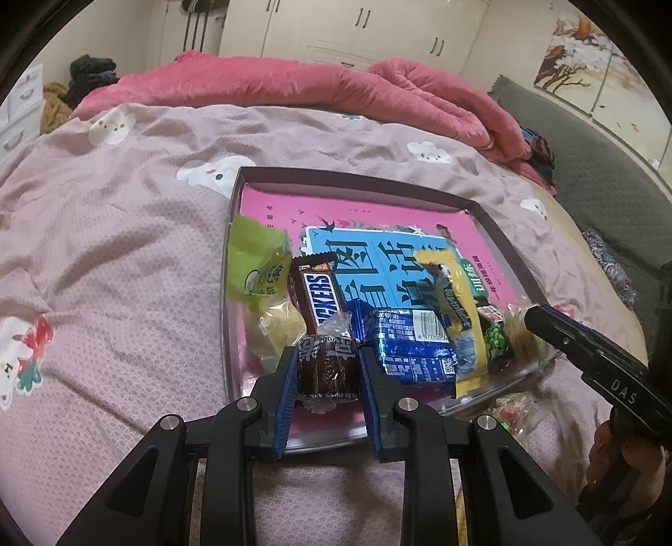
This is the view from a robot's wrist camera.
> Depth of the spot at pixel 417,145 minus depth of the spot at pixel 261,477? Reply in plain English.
The camera's distance to the spot at pixel 417,145 is greater than its distance to the spot at pixel 261,477 by 34 centimetres.
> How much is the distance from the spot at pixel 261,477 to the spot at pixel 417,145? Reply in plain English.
The direct distance between the spot at pixel 261,477 and the spot at pixel 417,145 works out to 52 centimetres.
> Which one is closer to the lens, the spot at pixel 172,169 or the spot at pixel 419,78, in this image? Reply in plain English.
In the comparison between the spot at pixel 172,169 and the spot at pixel 419,78, the closer to the camera is the spot at pixel 172,169.
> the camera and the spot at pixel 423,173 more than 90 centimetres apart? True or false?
false
